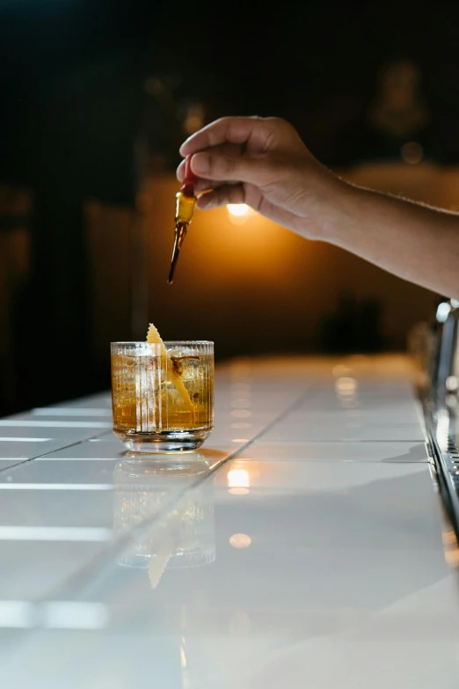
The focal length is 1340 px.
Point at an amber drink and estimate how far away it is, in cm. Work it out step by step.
Pixel: (163, 395)
Edges: (163, 343), (163, 451)
Apparent size = 451 − 343 = 108 px
Physical size ≈ 8.8 cm
Depth = focal length × physical size ÷ apparent size = 1340 × 8.8 ÷ 108 = 109.2 cm
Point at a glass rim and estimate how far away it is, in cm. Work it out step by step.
Pixel: (165, 342)
Edges: (110, 343), (213, 342)
Apparent size = √((213 − 110)² + (343 − 342)²) = 103 px
Physical size ≈ 8.3 cm
Depth = focal length × physical size ÷ apparent size = 1340 × 8.3 ÷ 103 = 108.0 cm
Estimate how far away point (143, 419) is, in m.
1.079
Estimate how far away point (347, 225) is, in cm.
147.3
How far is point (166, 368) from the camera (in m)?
1.078
